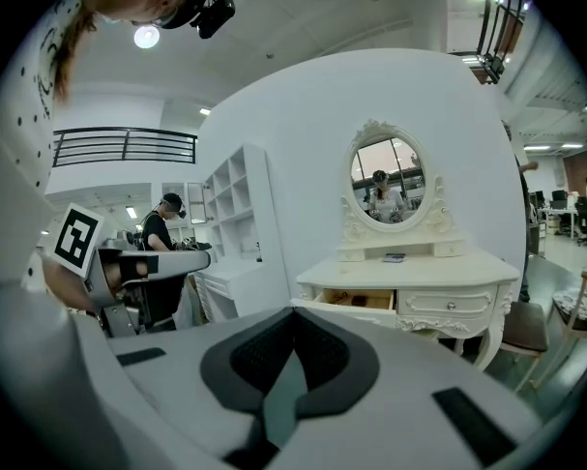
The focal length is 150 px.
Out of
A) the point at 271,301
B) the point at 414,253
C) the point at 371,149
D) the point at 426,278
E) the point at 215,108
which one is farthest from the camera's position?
the point at 215,108

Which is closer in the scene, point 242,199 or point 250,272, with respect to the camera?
point 250,272

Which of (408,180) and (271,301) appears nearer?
(408,180)

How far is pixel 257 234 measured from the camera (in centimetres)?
123.1

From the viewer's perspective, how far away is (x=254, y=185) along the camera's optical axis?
1.257m

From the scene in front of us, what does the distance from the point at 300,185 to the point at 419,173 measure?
864mm

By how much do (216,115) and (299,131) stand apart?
2.176 meters

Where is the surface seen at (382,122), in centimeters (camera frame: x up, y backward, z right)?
(68.5, -67.6, 54.0)

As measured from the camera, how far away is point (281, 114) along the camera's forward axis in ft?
3.906

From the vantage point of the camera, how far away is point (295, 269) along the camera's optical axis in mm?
1353

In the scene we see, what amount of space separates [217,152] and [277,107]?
55.17 inches

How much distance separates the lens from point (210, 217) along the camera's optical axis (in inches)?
71.81

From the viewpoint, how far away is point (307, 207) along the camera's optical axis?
1185 mm

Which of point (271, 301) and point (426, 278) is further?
point (271, 301)

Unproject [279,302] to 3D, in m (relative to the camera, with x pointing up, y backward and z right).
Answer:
(-0.653, -1.343, -0.131)

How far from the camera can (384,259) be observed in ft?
2.401

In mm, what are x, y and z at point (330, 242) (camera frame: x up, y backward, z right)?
(-56, -1097, 281)

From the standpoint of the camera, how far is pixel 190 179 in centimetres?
270.0

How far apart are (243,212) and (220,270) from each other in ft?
1.939

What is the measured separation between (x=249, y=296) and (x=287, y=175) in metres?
1.081

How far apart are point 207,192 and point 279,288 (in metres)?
1.575

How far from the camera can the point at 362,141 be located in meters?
0.800

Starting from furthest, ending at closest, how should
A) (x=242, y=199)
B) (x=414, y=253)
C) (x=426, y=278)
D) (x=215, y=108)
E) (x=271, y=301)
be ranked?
(x=215, y=108) → (x=242, y=199) → (x=271, y=301) → (x=414, y=253) → (x=426, y=278)
